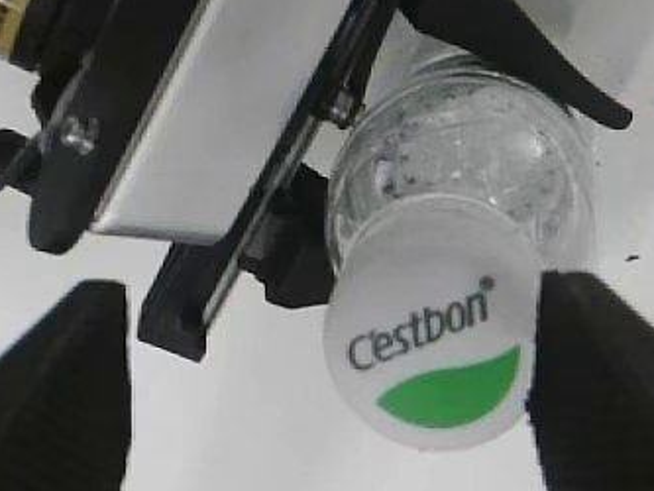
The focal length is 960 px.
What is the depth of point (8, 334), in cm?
36.0
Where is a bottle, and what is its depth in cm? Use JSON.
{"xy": [429, 264], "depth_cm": 12.6}
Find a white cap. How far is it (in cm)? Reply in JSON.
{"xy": [429, 338], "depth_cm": 12.7}
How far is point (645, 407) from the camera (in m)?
0.087
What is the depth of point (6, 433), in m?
0.083
